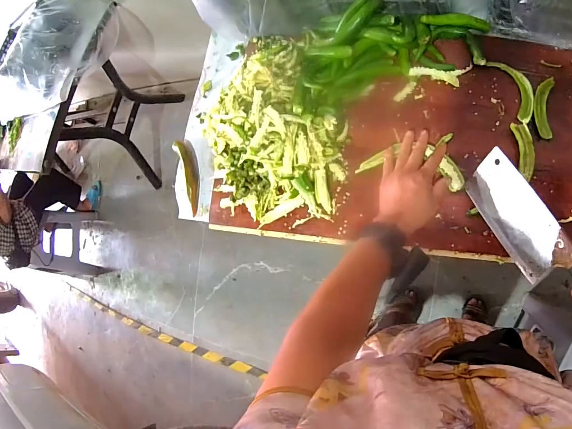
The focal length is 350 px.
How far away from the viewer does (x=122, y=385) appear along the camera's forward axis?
1540mm

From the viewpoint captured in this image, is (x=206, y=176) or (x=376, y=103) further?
(x=206, y=176)

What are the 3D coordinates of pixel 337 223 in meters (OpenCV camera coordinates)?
(0.081, 0.013, 0.546)

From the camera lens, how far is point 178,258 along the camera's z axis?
1515 millimetres

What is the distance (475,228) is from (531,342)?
19.0 cm

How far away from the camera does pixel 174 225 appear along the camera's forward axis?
1.54 metres

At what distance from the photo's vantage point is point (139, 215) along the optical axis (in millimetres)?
1619

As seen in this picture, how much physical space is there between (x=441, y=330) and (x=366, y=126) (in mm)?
342

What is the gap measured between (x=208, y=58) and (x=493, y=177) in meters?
0.63

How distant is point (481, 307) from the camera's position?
1.06 metres

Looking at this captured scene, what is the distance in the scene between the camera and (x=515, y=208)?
0.38m

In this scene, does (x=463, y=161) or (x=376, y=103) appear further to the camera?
(x=376, y=103)

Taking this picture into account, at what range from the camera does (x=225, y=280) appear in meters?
1.42

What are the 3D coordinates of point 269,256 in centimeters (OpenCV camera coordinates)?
(-6.5, 16.4, 136.1)

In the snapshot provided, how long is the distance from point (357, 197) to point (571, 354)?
2.048 ft

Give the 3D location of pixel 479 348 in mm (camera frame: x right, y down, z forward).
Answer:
(198, 145, 306)

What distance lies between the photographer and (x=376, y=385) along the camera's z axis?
9.25 inches

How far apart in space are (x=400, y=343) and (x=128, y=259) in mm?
1582

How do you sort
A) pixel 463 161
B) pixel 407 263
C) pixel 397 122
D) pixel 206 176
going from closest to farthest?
pixel 407 263 < pixel 463 161 < pixel 397 122 < pixel 206 176

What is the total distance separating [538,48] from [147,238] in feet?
5.45

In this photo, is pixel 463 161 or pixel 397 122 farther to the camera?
pixel 397 122

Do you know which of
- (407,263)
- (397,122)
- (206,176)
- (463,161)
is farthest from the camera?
(206,176)

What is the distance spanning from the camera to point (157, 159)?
1656mm
